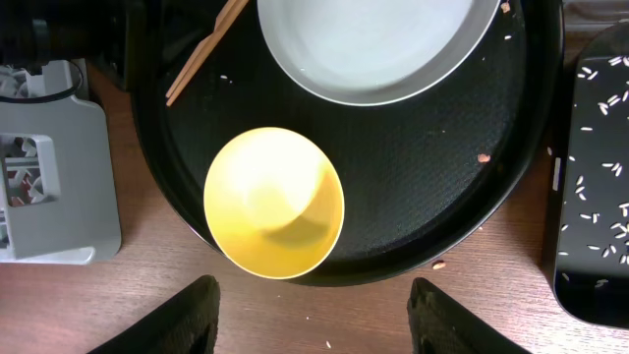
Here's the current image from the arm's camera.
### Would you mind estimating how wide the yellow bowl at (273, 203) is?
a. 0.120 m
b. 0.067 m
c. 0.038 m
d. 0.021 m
a

